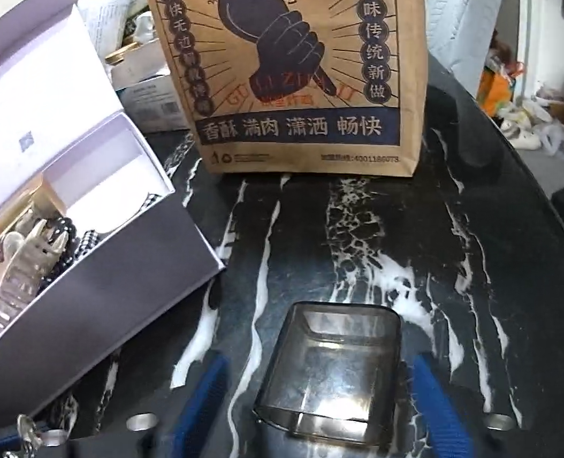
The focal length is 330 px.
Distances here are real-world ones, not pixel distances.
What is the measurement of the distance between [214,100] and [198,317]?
0.447ft

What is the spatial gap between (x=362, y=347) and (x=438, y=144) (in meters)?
0.18

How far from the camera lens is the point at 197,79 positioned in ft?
0.64

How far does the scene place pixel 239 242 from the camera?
197 millimetres

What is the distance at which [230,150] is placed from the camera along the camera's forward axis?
229 mm

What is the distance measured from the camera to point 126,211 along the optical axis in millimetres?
256

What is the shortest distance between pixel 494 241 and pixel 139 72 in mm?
389

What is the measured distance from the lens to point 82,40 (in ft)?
0.96

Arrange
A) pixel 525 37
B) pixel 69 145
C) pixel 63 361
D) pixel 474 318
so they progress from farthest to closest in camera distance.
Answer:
pixel 525 37 > pixel 69 145 > pixel 63 361 > pixel 474 318

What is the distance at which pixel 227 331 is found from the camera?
15.5 centimetres

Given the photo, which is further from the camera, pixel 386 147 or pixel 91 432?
pixel 386 147

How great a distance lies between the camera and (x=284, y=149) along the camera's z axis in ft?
0.70

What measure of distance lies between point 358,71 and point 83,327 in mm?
198

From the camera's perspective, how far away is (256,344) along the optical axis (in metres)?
0.14

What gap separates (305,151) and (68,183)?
25.6 centimetres

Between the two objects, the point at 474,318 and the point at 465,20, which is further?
the point at 465,20

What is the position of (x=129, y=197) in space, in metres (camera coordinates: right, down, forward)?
(-0.136, -0.031, 0.271)

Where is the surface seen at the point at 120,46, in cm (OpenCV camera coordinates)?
(-27.2, -30.5, 43.8)

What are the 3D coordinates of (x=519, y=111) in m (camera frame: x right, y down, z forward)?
(1.220, -0.675, 1.331)

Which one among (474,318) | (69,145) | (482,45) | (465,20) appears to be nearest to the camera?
(474,318)

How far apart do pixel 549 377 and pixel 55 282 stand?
0.23 meters

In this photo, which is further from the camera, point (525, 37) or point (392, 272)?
point (525, 37)

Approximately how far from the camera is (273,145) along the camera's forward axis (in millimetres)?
214
